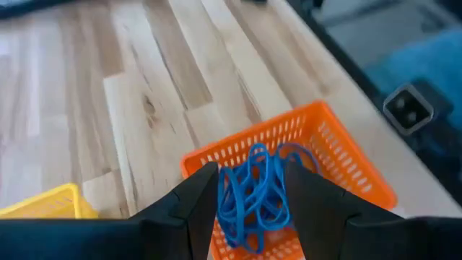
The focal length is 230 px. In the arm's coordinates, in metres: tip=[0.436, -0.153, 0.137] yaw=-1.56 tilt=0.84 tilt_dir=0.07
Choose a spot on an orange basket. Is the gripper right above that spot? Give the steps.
Orange basket: pixel (308, 126)
Going straight down, the gripper lands at: (252, 212)
Gap right in the image: about 0.063 m
Gap up in the image: about 0.088 m
Image right, in the arm's axes = (cos(yaw), sin(yaw)) = (cos(-1.56), sin(-1.56)) = (0.011, -1.000)
Image up, in the arm's axes = (-sin(yaw), cos(yaw)) = (1.000, 0.011)
Move = gap right * image right + gap up * image up = 0.063 * (0.011, -1.000) + 0.088 * (1.000, 0.011) = (0.089, -0.062) m
Target = tip + move = (0.436, -0.153) + (0.089, -0.062) = (0.525, -0.215) m
Length of the move = sqrt(0.089^2 + (-0.062)^2) = 0.108 m
Lined up (within 0.02 m)? 0.108 >= 0.02, so no
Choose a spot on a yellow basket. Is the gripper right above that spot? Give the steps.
Yellow basket: pixel (60, 203)
Going straight down, the gripper lands at: (252, 212)
Gap right in the image: about -0.175 m
Gap up in the image: about 0.008 m
Image right, in the arm's axes = (cos(yaw), sin(yaw)) = (cos(-1.56), sin(-1.56)) = (0.011, -1.000)
Image up, in the arm's axes = (-sin(yaw), cos(yaw)) = (1.000, 0.011)
Move = gap right * image right + gap up * image up = -0.175 * (0.011, -1.000) + 0.008 * (1.000, 0.011) = (0.006, 0.175) m
Target = tip + move = (0.436, -0.153) + (0.006, 0.175) = (0.442, 0.022) m
Length of the move = sqrt(0.006^2 + 0.175^2) = 0.175 m
Lined up (within 0.02 m)? 0.175 >= 0.02, so no
